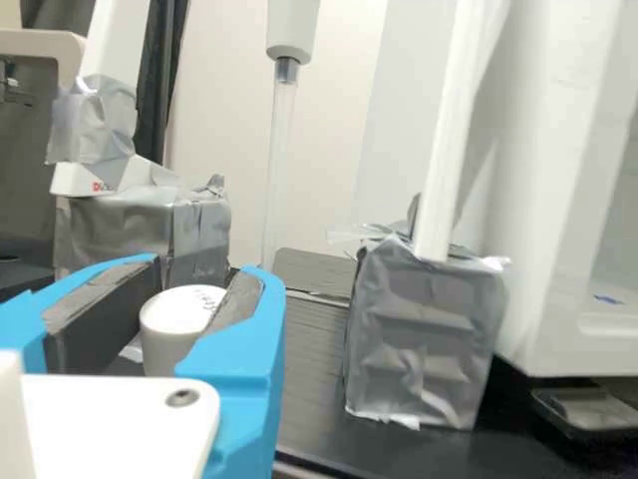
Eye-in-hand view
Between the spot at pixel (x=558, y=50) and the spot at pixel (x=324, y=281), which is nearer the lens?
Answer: spot at pixel (x=558, y=50)
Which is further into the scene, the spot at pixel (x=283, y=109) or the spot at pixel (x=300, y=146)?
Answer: spot at pixel (x=300, y=146)
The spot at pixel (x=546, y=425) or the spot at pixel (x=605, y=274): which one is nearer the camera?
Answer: spot at pixel (x=546, y=425)
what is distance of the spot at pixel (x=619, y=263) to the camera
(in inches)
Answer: 19.2
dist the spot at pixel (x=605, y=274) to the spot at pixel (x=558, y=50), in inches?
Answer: 12.3
